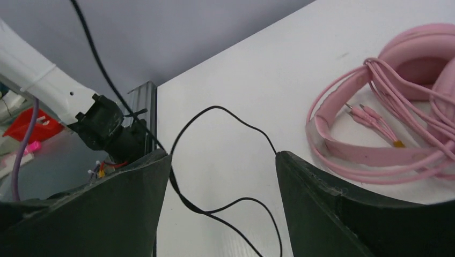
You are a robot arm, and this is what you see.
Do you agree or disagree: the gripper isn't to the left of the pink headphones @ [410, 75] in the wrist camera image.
disagree
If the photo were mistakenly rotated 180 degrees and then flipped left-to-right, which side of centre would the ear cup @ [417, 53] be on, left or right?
right
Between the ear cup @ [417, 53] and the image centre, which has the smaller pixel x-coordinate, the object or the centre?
the centre
